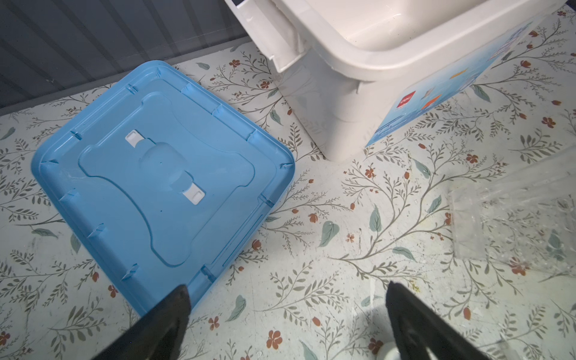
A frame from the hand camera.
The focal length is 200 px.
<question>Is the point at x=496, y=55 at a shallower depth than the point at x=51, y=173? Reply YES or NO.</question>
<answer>YES</answer>
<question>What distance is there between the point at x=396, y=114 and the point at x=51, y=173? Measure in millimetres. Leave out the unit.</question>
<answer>472</answer>
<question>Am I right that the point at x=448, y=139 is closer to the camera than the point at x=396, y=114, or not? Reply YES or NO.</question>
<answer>NO</answer>
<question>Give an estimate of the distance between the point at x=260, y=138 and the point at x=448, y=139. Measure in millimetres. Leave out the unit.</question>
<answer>267</answer>
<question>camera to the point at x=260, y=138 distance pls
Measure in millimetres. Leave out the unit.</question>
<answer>298</answer>
